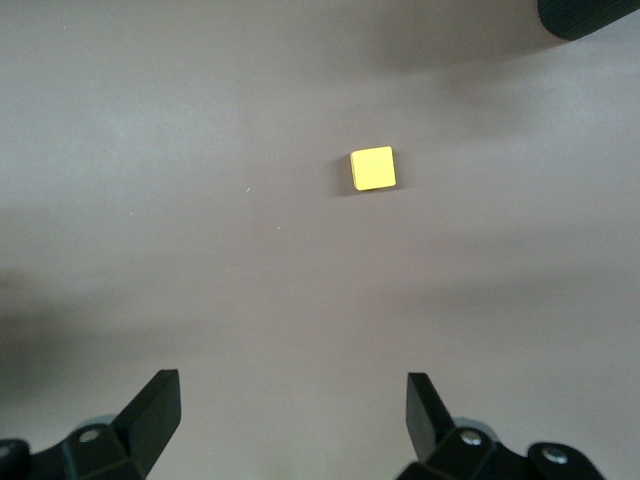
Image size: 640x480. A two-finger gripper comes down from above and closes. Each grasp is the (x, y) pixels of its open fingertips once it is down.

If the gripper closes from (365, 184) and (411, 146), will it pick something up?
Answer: No

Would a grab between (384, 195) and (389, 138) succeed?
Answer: Yes

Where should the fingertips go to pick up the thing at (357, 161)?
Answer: [[345, 172], [397, 164]]

